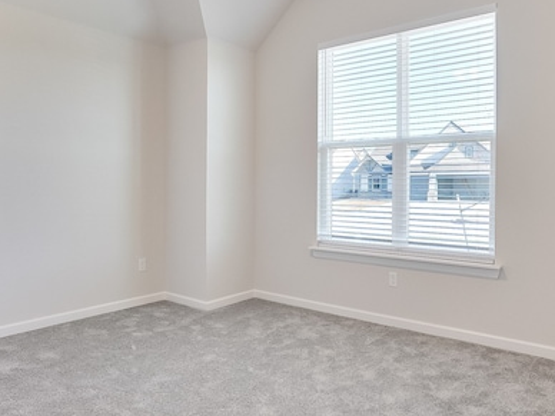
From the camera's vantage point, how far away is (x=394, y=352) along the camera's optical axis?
10.4 ft

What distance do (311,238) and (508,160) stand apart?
1867 millimetres

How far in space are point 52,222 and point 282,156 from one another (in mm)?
2078

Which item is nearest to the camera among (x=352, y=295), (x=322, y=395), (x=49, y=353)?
(x=322, y=395)

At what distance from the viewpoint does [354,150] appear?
3.97 metres

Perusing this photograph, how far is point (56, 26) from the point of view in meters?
3.76

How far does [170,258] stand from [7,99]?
1.98 meters

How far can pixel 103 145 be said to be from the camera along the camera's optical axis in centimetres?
415

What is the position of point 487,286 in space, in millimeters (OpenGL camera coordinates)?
(1511, -561, -3219)

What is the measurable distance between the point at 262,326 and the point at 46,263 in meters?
1.84

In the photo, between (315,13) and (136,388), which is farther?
(315,13)

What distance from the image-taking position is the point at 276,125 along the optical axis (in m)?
4.43

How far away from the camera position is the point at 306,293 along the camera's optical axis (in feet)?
14.2

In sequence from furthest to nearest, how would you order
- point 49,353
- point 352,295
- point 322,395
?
point 352,295, point 49,353, point 322,395

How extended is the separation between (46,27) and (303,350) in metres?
3.26

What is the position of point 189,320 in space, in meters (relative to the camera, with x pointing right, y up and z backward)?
(-0.73, -0.94, -3.96)

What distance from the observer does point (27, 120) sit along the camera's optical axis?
12.0ft

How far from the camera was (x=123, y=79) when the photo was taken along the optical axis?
13.9 feet

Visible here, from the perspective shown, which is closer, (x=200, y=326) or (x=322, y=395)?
(x=322, y=395)

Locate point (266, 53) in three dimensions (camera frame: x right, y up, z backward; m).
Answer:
(-0.10, 1.56, -4.46)

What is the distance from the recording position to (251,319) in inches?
156

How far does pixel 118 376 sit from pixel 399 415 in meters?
1.67

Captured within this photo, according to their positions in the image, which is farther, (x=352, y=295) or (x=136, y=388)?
(x=352, y=295)
